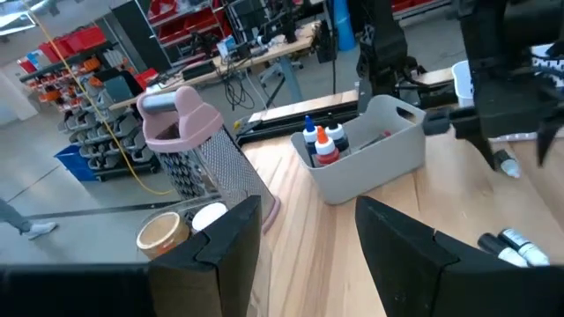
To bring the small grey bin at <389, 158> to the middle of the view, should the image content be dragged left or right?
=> left
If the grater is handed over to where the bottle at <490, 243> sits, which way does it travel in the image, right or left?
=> right
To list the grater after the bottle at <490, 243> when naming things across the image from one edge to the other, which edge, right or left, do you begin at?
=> right
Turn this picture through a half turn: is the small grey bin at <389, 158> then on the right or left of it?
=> left
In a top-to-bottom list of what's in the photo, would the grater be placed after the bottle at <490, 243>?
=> no
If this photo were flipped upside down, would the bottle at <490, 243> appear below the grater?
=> no
